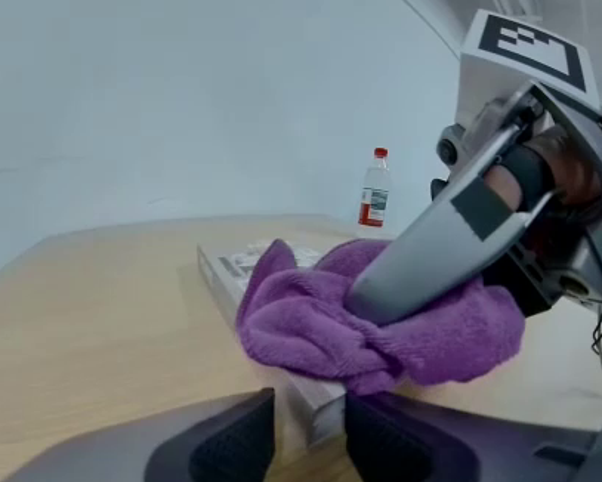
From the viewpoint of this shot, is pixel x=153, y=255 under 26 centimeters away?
No
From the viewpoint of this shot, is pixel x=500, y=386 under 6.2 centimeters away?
No
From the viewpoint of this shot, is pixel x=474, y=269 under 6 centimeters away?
No
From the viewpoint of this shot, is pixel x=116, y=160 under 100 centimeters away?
Yes
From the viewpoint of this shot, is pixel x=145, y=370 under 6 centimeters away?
No
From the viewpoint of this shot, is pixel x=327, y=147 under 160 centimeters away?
Yes
